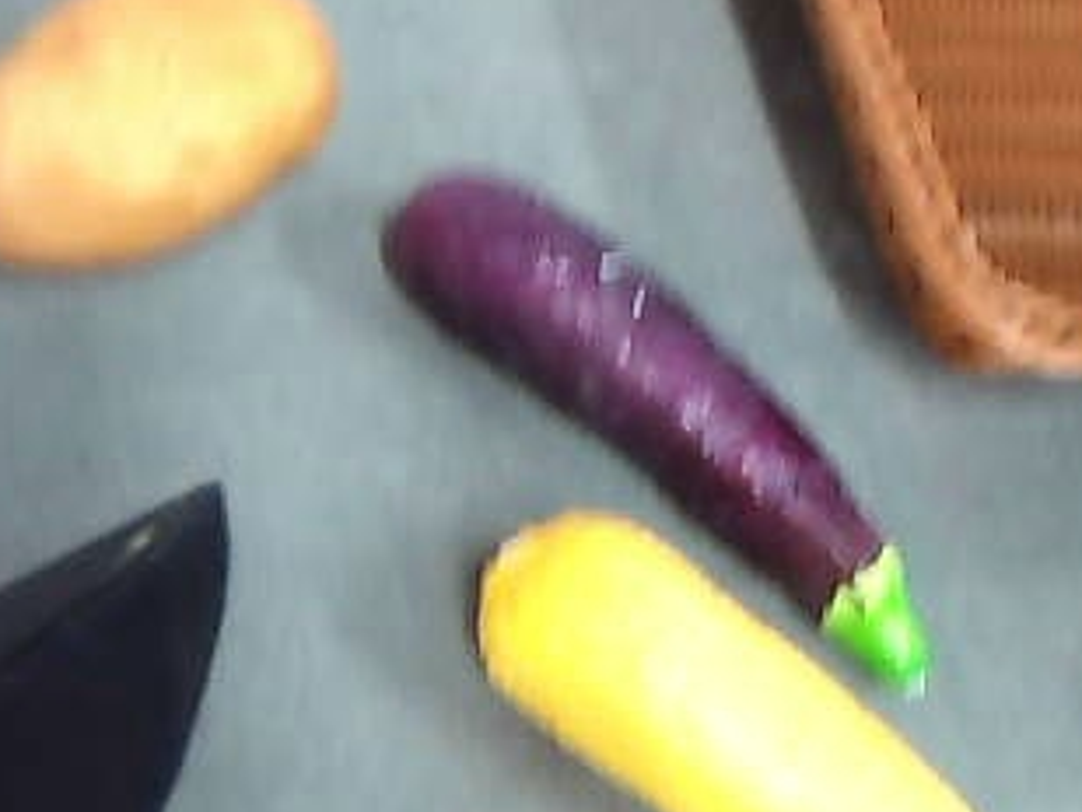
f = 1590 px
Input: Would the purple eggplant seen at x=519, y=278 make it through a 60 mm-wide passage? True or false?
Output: true
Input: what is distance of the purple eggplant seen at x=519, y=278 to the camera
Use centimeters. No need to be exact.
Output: Roughly 38 cm.
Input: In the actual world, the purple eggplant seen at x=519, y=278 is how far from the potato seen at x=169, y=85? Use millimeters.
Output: Best guess: 89 mm.
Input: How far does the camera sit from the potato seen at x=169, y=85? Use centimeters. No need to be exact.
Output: Close to 35 cm.
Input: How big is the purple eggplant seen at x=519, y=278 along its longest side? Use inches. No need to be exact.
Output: Probably 6 in.
